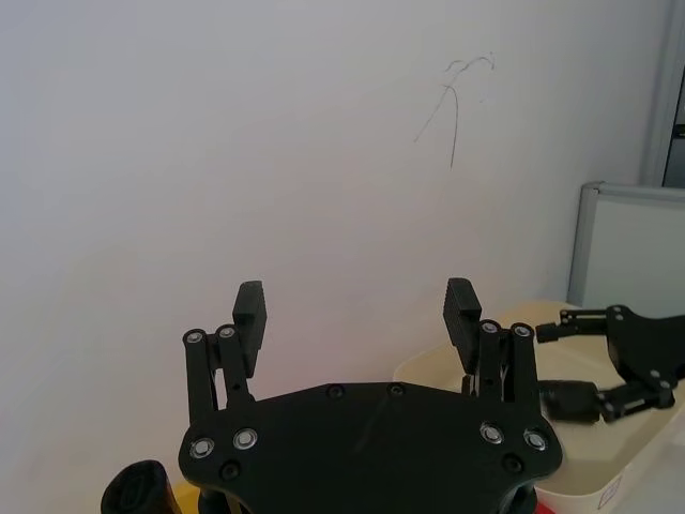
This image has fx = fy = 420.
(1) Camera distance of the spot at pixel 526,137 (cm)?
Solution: 68.6 centimetres
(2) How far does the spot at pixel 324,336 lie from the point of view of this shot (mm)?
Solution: 532 millimetres
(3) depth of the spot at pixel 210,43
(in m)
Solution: 0.377 metres
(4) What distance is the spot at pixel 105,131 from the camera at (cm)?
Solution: 34.5 centimetres
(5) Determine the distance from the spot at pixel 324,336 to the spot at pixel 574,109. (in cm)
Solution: 61.2 centimetres
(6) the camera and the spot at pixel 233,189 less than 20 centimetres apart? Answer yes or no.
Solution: no
